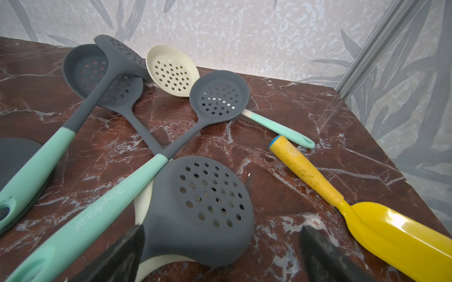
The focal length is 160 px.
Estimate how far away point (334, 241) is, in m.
0.172
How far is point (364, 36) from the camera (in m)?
0.366
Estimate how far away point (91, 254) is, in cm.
13.9
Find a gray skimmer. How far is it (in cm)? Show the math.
Pixel: (200, 195)
Edges: (148, 208), (253, 213)
Size in pixels = √((253 - 148)² + (213 - 208)²) = 105 px
Real size ≈ 9.3 cm
Distance = focal length · real size / size in pixels = 160 · 9.3 / 105 = 14.2 cm
